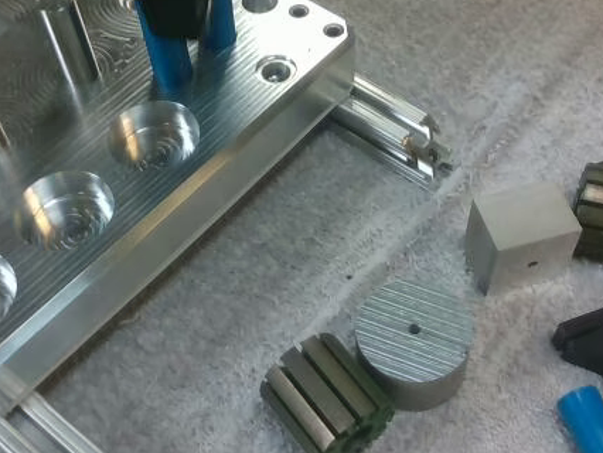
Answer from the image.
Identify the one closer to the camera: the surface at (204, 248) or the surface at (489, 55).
the surface at (204, 248)
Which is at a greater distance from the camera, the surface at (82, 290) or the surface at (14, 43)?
the surface at (14, 43)
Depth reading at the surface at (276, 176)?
approx. 42.8 cm
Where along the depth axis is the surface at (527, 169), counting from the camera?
approx. 42.6 cm
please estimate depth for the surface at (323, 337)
approx. 34.2 cm
